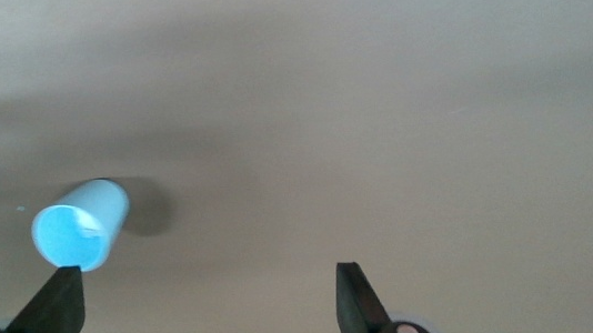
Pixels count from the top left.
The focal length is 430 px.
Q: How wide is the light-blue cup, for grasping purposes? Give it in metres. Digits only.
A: 0.101
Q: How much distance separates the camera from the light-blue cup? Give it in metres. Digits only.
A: 0.441
